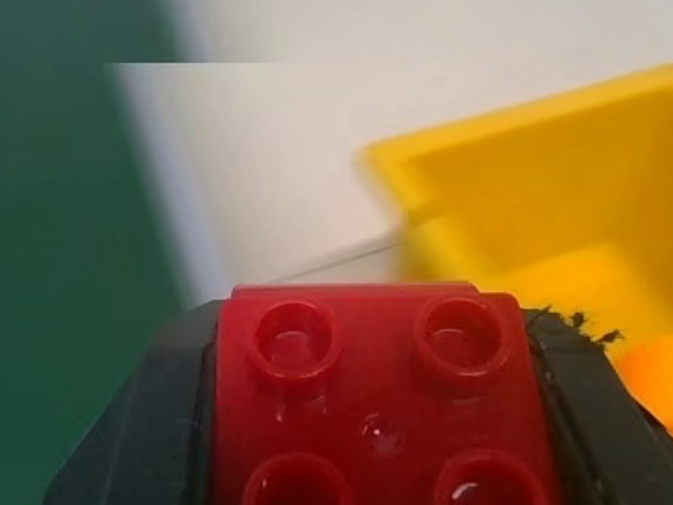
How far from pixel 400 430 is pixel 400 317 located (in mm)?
13

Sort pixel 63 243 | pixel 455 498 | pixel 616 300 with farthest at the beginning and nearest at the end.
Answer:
pixel 616 300, pixel 63 243, pixel 455 498

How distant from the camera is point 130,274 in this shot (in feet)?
0.649

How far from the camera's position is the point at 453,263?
191 millimetres

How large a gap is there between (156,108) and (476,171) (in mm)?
109

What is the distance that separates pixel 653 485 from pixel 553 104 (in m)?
0.186

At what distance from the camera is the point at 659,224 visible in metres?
0.266

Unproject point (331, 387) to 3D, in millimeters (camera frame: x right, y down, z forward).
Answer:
(-1, 14, 74)

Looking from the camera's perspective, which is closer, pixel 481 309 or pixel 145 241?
pixel 481 309

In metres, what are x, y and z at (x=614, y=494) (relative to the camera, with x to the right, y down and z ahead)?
(0.023, 0.020, 0.062)

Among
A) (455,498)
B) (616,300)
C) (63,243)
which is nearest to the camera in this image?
(455,498)

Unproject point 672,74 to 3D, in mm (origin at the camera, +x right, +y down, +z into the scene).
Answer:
(108, -58, 242)

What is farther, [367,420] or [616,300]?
[616,300]

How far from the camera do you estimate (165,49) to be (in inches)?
10.74

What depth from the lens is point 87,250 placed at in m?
0.204

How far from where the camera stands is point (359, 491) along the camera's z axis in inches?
2.70

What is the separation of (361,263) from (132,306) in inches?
4.53

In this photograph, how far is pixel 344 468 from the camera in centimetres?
7.0

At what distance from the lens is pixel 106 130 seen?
24.0cm

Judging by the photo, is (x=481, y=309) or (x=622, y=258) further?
(x=622, y=258)

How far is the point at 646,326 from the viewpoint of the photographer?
0.263 meters

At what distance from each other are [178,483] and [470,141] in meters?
0.178

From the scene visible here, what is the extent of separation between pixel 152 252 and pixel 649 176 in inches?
6.90
